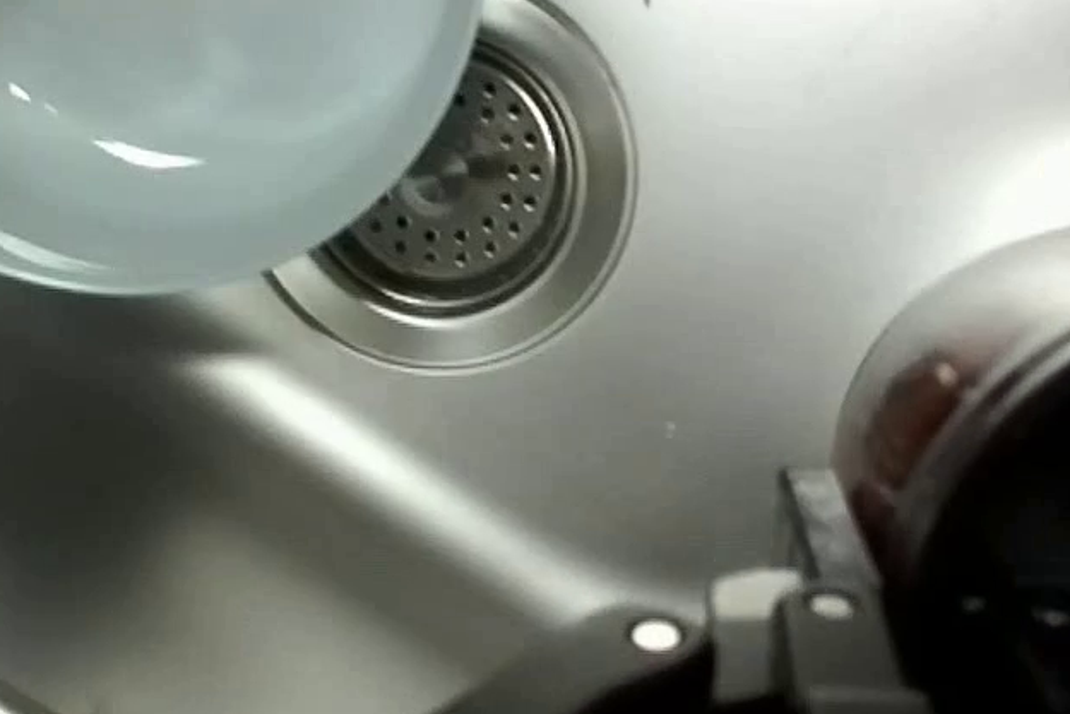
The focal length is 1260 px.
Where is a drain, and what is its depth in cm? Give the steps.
Location: (464, 269)
Endpoints: (378, 357), (602, 59)
Size in pixels = sqrt((602 - 378)^2 + (357 - 59)^2) = 373 px
Real size ≈ 11.3 cm
Distance from the camera = focal length * real size / size in pixels = 1260 * 11.3 / 373 = 38.2 cm
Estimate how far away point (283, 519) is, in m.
0.405
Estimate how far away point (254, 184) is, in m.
0.356
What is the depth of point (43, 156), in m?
0.363
